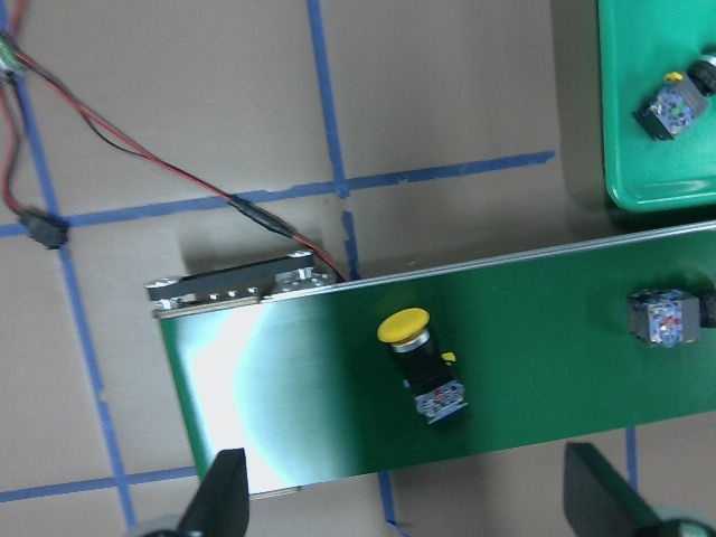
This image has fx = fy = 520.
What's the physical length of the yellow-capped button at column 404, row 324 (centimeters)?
4.1 cm
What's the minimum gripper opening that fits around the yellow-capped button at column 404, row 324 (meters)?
0.022 m
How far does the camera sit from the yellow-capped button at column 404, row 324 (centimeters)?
38.2 cm
